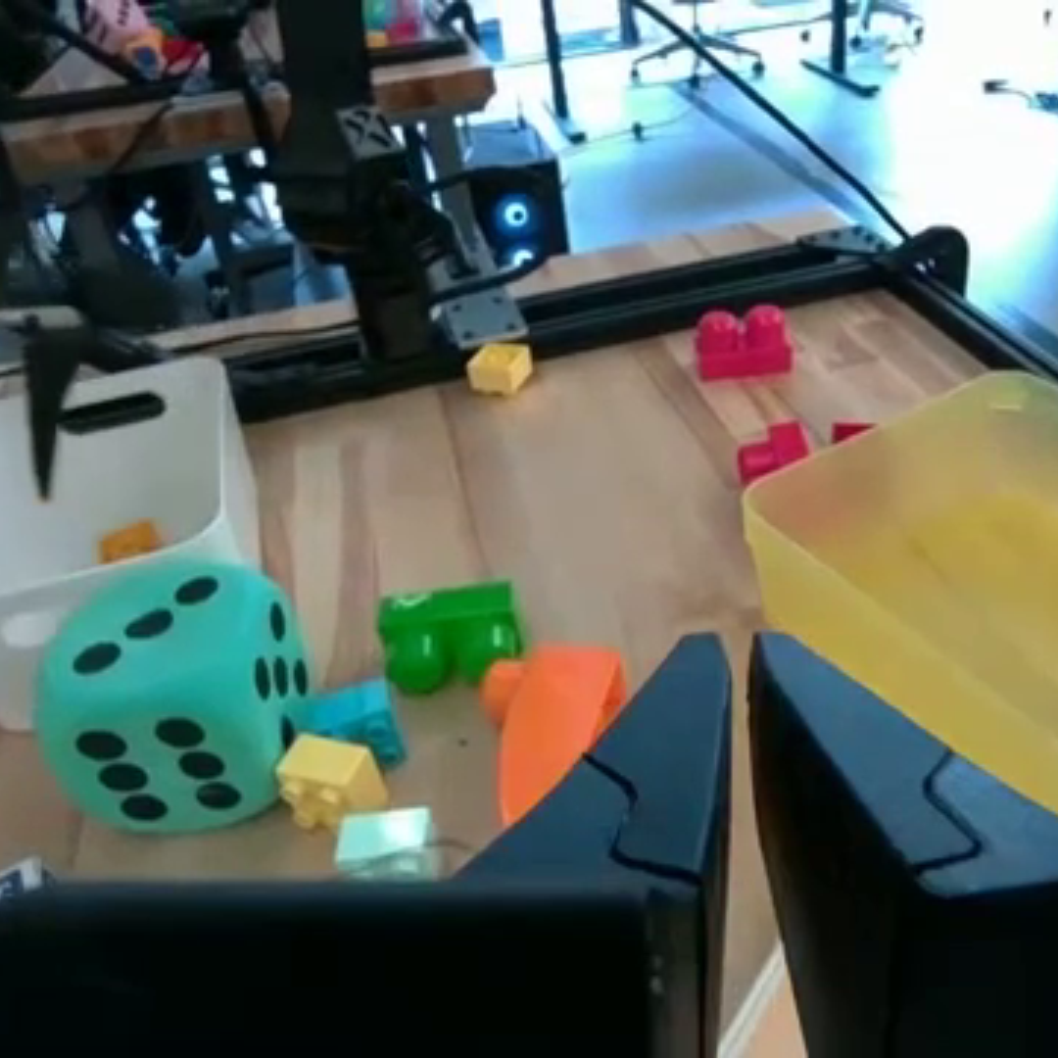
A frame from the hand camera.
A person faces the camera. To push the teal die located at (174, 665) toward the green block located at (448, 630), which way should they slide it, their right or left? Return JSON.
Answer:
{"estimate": "left"}
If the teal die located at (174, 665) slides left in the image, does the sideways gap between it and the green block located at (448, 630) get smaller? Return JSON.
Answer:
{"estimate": "no"}
